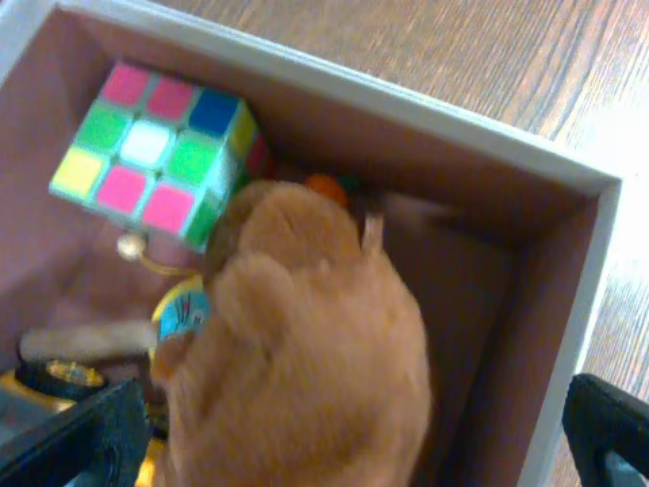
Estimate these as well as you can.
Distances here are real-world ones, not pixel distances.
measured distance point (177,154) to point (369,269) ... 8.4cm
line length point (273,452) to point (411,444) ... 3.4cm
point (300,353) ↔ point (586,152) distance ... 17.7cm
lens-to-point (177,154) distance ... 16.1cm
larger camera distance point (586,152) or point (273,452) ... point (586,152)
range to point (369,269) ... 12.5cm
